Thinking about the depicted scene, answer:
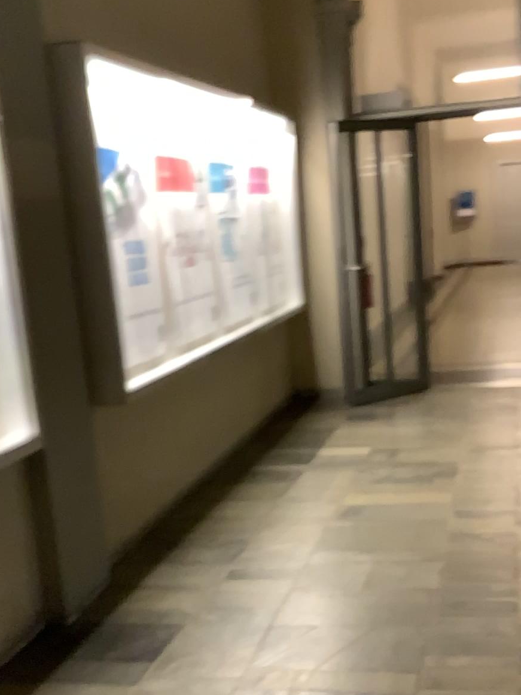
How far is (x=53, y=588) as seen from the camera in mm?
3684

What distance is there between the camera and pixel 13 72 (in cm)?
347

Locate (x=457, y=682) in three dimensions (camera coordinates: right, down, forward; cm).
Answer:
(62, 105, 295)

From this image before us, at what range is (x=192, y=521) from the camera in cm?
492

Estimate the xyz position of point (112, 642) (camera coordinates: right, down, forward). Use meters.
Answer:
(-0.55, 1.09, 3.50)

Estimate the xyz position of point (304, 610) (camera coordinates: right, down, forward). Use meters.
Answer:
(0.17, 1.01, 3.63)

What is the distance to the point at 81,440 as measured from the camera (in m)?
3.90

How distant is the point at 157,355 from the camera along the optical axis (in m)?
4.98

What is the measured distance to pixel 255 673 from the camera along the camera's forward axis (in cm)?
314

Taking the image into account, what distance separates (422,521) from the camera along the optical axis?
457 cm

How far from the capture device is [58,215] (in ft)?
13.0

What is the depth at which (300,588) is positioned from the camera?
3.87 meters
